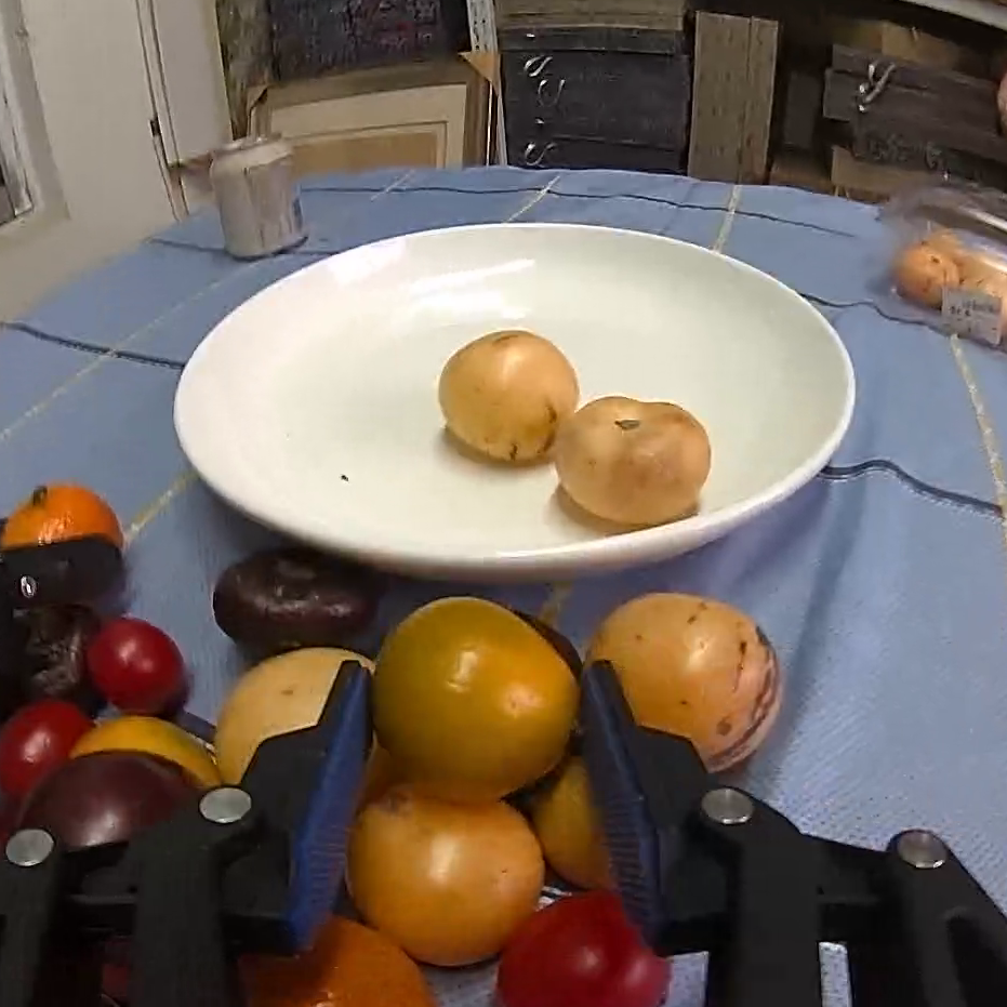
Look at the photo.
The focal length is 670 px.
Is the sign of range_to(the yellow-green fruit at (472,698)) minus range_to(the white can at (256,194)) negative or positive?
Negative

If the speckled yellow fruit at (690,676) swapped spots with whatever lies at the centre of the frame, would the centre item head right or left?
Right

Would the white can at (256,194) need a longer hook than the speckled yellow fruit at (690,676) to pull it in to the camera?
Yes

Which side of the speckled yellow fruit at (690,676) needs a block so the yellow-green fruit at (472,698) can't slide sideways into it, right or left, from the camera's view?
Left

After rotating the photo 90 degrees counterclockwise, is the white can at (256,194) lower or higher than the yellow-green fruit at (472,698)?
Lower

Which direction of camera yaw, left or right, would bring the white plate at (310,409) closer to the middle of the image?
Left

